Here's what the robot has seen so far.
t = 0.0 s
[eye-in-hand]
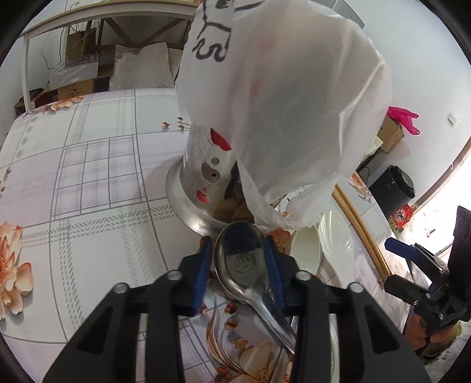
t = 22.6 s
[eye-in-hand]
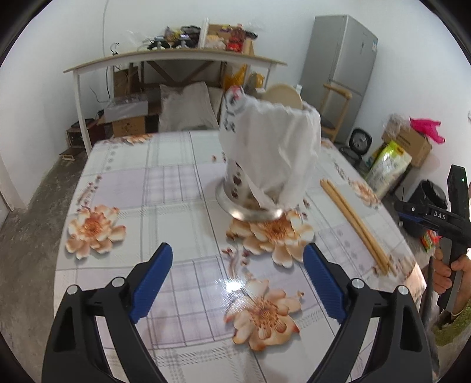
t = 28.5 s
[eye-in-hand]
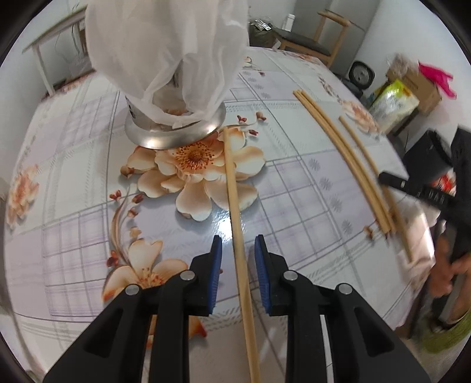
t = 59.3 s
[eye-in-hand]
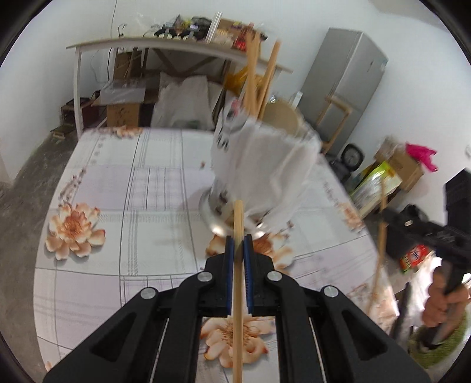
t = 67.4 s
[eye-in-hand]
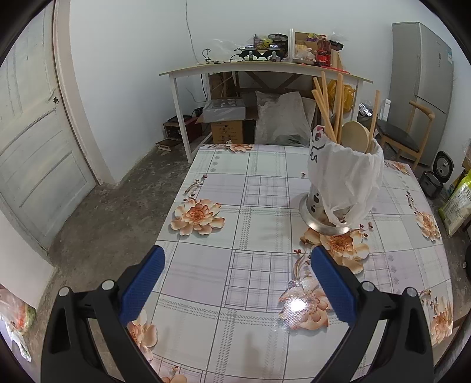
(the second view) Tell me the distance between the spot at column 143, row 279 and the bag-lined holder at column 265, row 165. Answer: ~160 millimeters
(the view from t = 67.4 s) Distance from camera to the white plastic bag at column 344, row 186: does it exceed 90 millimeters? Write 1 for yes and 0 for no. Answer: 1
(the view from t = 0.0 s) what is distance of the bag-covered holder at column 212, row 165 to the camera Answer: Roughly 107 millimeters.
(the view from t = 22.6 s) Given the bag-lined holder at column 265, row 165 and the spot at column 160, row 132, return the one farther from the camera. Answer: The spot at column 160, row 132 is the more distant one.
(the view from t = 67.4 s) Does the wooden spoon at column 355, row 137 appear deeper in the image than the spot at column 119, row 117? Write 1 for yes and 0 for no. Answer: 0
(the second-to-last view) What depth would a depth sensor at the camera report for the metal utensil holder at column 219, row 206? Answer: About 245 millimeters from the camera.
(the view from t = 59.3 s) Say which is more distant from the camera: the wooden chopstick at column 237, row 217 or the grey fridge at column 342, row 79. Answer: That's the grey fridge.
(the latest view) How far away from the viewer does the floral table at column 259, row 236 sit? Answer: Maybe 307 millimeters.
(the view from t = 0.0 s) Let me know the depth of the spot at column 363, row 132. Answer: Around 73 millimeters.
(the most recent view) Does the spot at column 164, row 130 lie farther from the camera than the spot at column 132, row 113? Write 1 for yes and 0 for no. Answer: 1
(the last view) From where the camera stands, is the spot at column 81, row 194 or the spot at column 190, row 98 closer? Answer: Should be the spot at column 81, row 194.
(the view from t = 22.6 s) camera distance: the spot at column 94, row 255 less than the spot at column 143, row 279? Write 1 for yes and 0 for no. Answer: 0
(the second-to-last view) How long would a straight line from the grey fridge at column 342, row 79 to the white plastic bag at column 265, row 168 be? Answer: roughly 1964 millimeters
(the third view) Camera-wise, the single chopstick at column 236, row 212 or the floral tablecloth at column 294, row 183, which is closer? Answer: Going with the single chopstick.
